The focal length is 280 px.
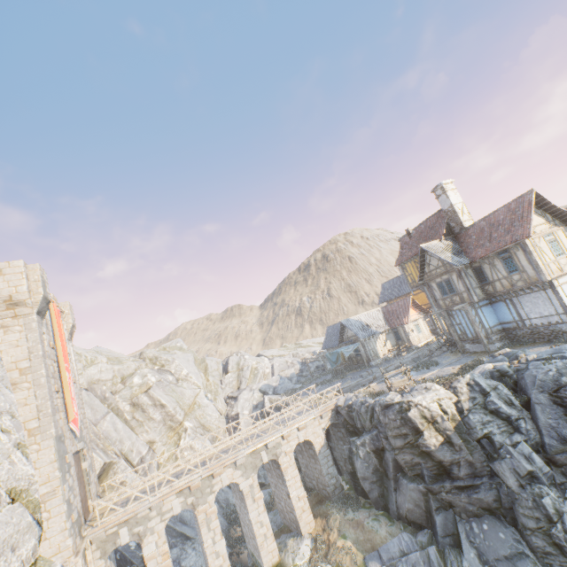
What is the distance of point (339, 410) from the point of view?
22516mm

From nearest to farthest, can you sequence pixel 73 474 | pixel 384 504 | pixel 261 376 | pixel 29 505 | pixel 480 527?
pixel 29 505 < pixel 480 527 < pixel 73 474 < pixel 384 504 < pixel 261 376

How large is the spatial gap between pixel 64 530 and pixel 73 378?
32.8ft

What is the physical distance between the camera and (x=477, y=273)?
22.9 m

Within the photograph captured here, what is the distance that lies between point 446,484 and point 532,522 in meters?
3.59

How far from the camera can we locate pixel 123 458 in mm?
25219

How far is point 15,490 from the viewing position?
8000 mm

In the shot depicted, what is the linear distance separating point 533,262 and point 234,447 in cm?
2449

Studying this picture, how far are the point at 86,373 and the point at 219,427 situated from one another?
1626 centimetres

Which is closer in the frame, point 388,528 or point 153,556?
point 153,556

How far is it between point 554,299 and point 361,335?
764 inches

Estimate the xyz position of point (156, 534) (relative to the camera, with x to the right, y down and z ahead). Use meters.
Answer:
(-7.29, 14.40, 16.25)

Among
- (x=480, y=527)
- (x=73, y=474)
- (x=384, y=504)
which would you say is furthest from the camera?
(x=384, y=504)

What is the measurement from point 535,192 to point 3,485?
30.1 metres

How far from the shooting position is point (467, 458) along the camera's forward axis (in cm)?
1529

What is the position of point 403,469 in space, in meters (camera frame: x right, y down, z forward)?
(7.49, 11.58, 17.69)

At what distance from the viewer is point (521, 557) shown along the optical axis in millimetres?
12773

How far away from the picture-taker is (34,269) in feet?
52.7

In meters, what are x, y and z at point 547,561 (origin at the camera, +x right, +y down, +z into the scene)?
(11.53, 12.15, 12.40)

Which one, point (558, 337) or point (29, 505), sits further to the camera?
point (558, 337)

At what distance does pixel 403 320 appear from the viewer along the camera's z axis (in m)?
35.9

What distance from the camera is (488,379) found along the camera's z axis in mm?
16812
